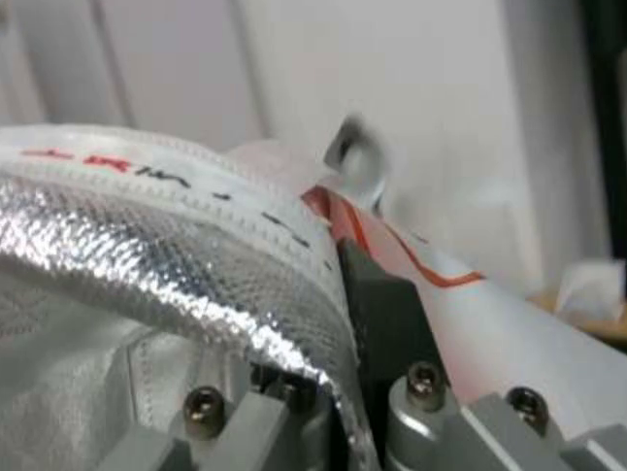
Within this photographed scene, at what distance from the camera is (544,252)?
2.935 ft

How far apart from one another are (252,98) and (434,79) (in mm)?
651

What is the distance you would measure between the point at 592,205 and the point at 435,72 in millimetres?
370

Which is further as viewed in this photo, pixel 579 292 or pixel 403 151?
pixel 403 151

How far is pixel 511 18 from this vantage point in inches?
33.53

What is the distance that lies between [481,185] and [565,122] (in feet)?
0.57

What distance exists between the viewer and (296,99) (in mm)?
1403

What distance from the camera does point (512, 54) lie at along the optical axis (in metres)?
0.86

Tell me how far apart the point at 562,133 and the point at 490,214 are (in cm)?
16.7

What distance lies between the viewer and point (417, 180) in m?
1.14

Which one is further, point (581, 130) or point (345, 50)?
point (345, 50)

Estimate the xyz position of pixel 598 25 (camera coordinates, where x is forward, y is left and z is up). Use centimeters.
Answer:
(78.7, -46.4, 25.7)

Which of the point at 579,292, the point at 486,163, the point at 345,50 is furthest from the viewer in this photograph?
the point at 345,50

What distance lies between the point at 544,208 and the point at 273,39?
2.763 feet

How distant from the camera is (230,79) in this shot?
56.60 inches

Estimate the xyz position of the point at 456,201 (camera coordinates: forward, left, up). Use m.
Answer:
(1.068, -0.319, 0.056)

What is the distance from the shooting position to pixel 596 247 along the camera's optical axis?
0.97 m

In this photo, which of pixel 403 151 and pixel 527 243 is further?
pixel 403 151

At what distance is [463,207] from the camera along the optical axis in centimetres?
105.7

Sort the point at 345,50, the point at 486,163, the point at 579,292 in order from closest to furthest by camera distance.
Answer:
1. the point at 579,292
2. the point at 486,163
3. the point at 345,50

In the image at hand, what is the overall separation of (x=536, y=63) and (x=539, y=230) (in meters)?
0.23

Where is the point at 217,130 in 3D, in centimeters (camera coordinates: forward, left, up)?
(144.0, 29.7, 24.1)

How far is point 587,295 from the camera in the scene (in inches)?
31.49
